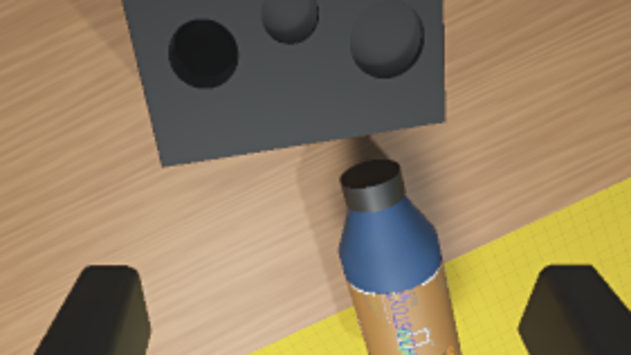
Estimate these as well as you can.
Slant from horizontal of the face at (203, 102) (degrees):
0°
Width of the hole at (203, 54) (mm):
25 mm
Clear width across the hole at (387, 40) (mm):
29 mm
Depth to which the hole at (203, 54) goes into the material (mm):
26 mm
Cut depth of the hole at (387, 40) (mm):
4 mm
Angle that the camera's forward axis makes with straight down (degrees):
24°
